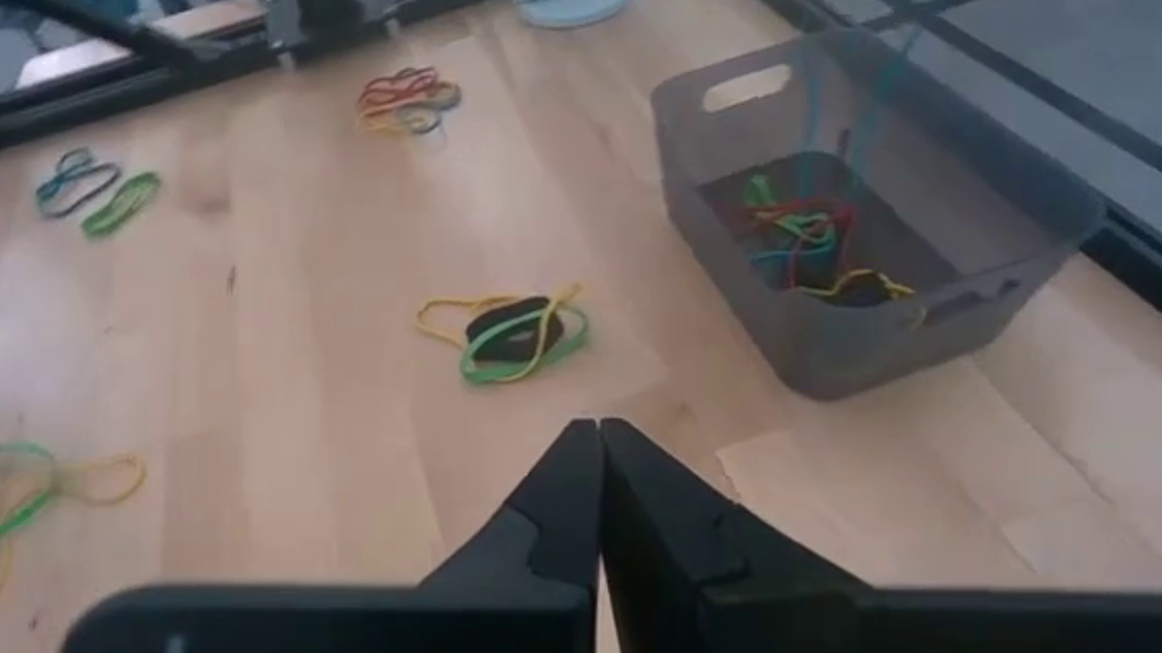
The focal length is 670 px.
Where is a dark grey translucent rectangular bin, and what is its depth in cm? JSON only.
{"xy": [973, 211], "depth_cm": 35.8}
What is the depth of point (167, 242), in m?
0.504
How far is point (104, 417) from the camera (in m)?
0.407
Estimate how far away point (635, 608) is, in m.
0.080
